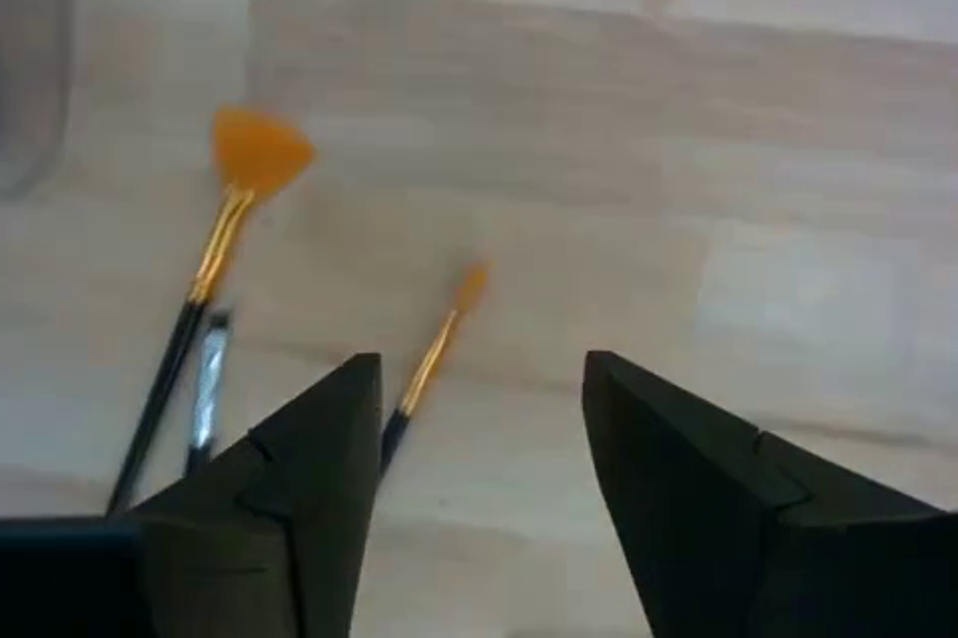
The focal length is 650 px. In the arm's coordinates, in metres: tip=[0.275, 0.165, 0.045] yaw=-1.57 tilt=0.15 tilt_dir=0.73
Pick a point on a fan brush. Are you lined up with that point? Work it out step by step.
Fan brush: at (256, 152)
Going straight down, the gripper lands at: (499, 294)
Gap right in the image ≈ -0.060 m
Gap up in the image ≈ 0.035 m
Image right, in the arm's axes = (cos(yaw), sin(yaw)) = (cos(-1.57), sin(-1.57)) = (0.001, -1.000)
Image up, in the arm's axes = (-sin(yaw), cos(yaw)) = (1.000, 0.001)
Move = gap right × image right + gap up × image up = -0.060 × (0.001, -1.000) + 0.035 × (1.000, 0.001) = (0.035, 0.060) m
Target = tip + move = (0.275, 0.165) + (0.035, 0.060) = (0.310, 0.225) m
Length of the move = √(0.035² + 0.060²) = 0.069 m
Lined up (within 0.02 m)? 0.069 ≥ 0.02, so no
